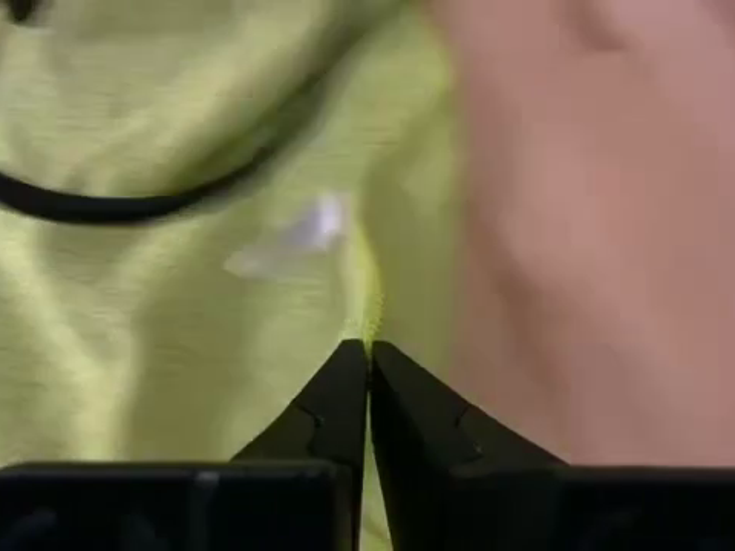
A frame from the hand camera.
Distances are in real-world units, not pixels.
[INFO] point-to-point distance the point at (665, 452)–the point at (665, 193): 89 mm
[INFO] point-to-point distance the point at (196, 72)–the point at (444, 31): 108 mm
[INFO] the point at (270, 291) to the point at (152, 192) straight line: 64 mm
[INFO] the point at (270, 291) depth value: 172 mm
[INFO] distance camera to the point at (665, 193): 183 mm
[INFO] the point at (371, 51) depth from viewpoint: 209 mm
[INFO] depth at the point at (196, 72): 202 mm
